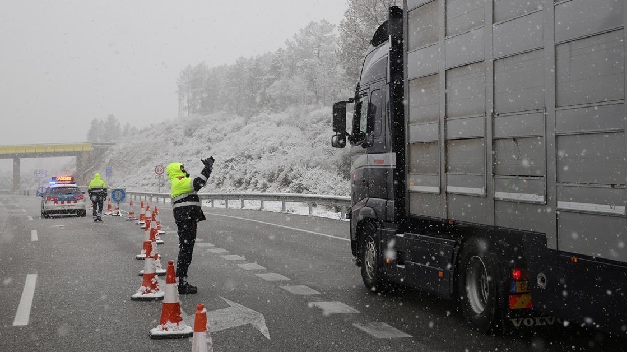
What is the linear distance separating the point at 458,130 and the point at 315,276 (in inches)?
188

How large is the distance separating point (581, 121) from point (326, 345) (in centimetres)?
303

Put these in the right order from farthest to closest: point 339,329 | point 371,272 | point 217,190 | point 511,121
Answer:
point 217,190, point 371,272, point 339,329, point 511,121

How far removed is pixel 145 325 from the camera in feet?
24.1

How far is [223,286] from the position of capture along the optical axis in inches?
393

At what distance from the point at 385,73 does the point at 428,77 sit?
1216 millimetres

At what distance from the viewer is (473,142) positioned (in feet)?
20.9

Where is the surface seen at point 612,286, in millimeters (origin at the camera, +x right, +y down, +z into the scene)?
(2066, 762, 4679)

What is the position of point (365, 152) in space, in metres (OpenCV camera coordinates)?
(0.69, -0.31, 9.04)

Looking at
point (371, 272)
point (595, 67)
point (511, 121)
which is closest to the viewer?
point (595, 67)

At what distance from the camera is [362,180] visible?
916 cm

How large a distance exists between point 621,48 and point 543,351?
2.77 m

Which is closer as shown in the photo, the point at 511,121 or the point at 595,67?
the point at 595,67

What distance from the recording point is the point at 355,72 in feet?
146

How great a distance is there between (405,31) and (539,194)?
3.12 meters

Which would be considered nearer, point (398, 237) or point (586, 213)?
point (586, 213)

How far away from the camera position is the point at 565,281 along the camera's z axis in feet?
16.8

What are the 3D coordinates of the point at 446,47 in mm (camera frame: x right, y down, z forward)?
(1344, -1296, 6858)

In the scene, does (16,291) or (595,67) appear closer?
(595,67)

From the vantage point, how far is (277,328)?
7.09 meters

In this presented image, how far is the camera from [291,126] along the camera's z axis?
75.8m

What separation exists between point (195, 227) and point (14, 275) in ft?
13.7

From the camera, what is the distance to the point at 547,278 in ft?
17.6
